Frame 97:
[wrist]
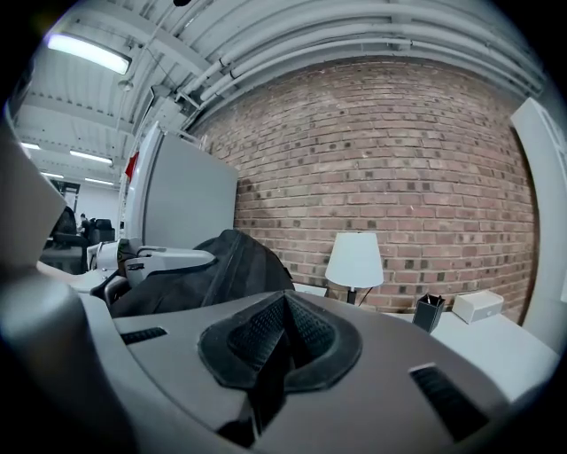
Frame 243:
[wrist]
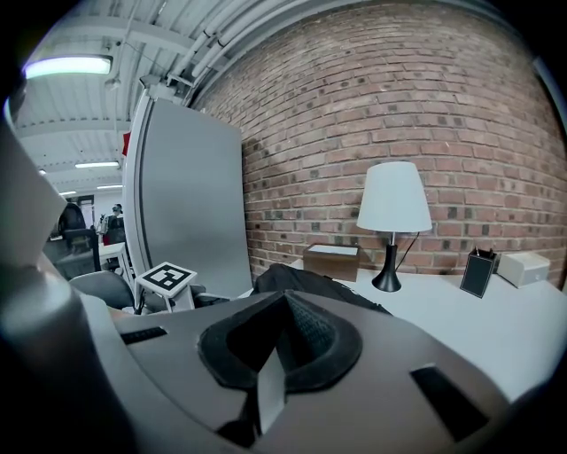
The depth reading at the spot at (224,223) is 65.0cm.
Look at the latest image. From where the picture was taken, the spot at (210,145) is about 54.1cm away.
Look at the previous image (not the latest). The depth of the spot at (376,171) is 54.0cm.
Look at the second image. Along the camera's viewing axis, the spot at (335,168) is 51.2cm out.
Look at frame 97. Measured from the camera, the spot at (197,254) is 14.7cm away.
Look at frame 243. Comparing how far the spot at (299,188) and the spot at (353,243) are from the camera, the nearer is the spot at (353,243).
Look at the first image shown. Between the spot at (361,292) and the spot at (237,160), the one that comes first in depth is the spot at (361,292).
